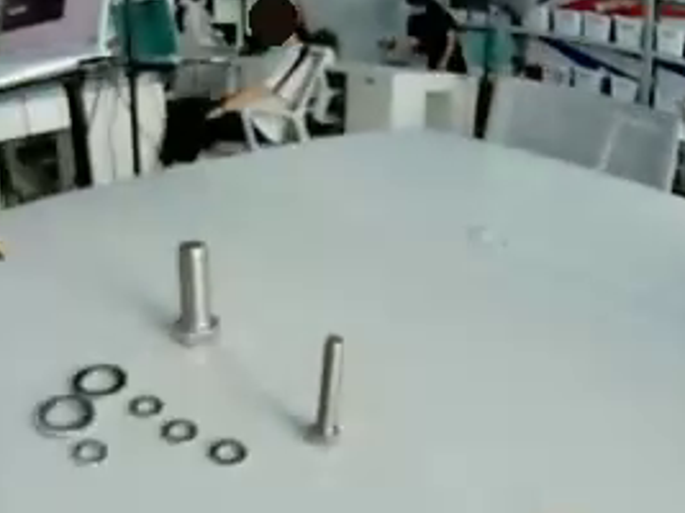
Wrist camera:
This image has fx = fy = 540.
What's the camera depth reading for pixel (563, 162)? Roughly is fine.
41 inches
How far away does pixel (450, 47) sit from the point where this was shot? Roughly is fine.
146 inches
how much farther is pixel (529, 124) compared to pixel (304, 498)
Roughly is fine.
35 inches
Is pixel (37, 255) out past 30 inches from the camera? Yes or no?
no
